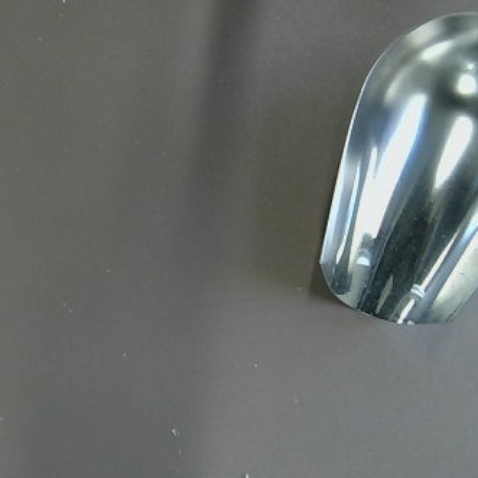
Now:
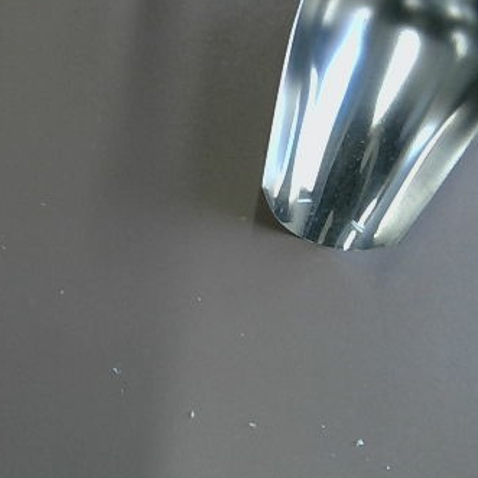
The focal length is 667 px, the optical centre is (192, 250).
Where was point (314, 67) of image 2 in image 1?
[373, 145]
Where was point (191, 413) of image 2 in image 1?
[245, 476]
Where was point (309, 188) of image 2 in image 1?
[365, 262]
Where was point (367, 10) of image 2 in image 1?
[424, 96]
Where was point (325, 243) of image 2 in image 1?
[380, 315]
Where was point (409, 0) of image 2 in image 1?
[464, 88]
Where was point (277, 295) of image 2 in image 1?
[331, 363]
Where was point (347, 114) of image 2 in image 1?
[403, 191]
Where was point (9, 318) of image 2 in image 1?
[72, 378]
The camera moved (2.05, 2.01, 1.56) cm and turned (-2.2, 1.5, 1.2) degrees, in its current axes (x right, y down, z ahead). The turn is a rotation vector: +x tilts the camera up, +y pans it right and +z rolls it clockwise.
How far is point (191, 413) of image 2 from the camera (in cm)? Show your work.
In image 1: (245, 476)
Lens distortion: small
Corrected for the turn = (245, 476) rotated by (2.2, -1.5, -1.2) degrees = (231, 446)
Disparity in x = 231 − 191 = 40 px
Pixels from centre = 231 − 192 = 39 px
Depth = (focal length × move right − pixels from centre × move ahead) ÷ disparity = (667 × 2.05 − 39 × 1.56) ÷ 40 = (1367.35 − 60.84) ÷ 40 = 1306.51 ÷ 40 = 32.7 cm
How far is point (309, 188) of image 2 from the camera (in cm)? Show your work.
In image 1: (365, 262)
Lens distortion: small
Corrected for the turn = (365, 262) rotated by (2.2, -1.5, -1.2) degrees = (346, 233)
Disparity in y = 233 − 188 = 45 px
Pixels from centre = 233 − 250 = -17 px
Depth = (focal length × move down − pixels from centre × move ahead) ÷ disparity = (667 × 2.01 − (-17) × 1.56) ÷ 45 = (1340.67 − (-26.52)) ÷ 45 = 1367.19 ÷ 45 = 30.4 cm
